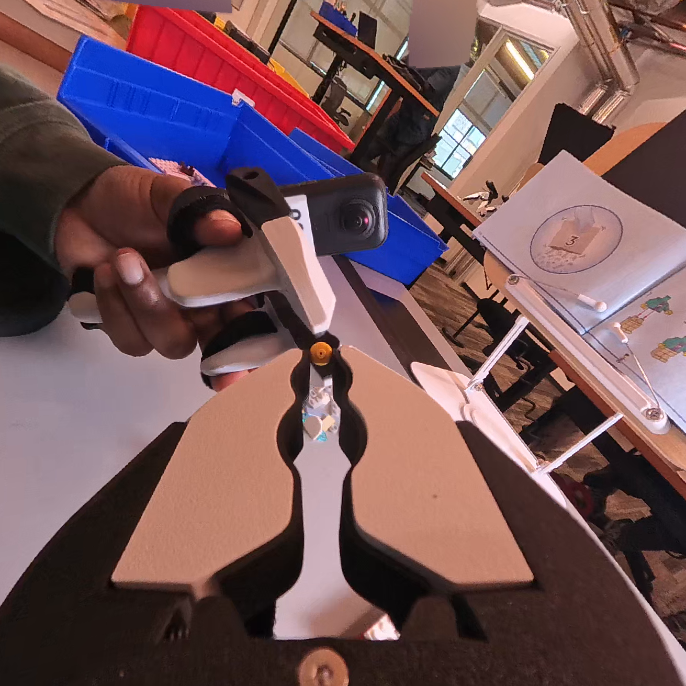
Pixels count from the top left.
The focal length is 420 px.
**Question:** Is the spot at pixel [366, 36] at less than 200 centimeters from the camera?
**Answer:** No.

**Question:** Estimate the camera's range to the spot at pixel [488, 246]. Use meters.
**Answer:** 0.526 meters from the camera.

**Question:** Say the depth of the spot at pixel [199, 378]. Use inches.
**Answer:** Approximately 11.8 inches.

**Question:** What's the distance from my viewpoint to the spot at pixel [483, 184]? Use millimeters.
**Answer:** 5260 millimeters.

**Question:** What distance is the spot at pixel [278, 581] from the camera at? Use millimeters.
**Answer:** I'd estimate 69 millimeters.

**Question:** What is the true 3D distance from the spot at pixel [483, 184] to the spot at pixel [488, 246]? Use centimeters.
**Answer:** Around 524.4 centimeters.

